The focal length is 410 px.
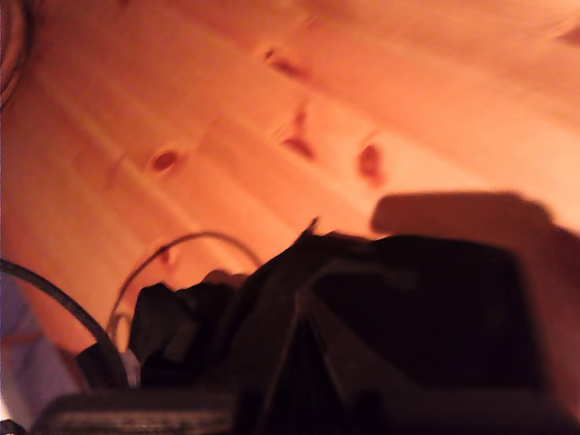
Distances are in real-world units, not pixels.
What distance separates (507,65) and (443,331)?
16.0 centimetres

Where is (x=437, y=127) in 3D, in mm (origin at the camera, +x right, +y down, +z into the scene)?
(88, -56, 256)

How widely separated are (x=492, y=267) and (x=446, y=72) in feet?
0.413

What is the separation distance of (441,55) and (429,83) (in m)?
0.020

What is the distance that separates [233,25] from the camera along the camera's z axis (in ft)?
1.179

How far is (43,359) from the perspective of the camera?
1.277 ft

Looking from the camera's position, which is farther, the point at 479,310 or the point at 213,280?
the point at 213,280

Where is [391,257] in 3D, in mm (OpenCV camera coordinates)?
(56, 24, 241)

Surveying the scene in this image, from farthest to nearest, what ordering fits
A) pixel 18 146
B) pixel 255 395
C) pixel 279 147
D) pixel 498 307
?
pixel 18 146 → pixel 279 147 → pixel 498 307 → pixel 255 395

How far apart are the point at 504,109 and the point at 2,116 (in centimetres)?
56.6

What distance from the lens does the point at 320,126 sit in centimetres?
29.6

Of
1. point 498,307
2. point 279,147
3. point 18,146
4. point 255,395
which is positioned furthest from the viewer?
point 18,146

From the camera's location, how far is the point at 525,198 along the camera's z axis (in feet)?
0.739

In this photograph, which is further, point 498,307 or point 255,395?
point 498,307

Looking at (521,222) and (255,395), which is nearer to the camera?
(255,395)

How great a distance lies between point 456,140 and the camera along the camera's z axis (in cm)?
24.9

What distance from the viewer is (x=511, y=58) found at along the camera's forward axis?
0.805ft

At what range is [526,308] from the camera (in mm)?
213

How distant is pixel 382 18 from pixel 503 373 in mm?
238

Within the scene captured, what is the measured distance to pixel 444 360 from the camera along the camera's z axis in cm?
20.9

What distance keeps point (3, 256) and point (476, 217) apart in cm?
48.0

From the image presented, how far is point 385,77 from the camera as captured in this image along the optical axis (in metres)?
0.281

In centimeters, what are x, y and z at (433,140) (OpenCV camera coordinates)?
(8.5, -4.8, 25.5)
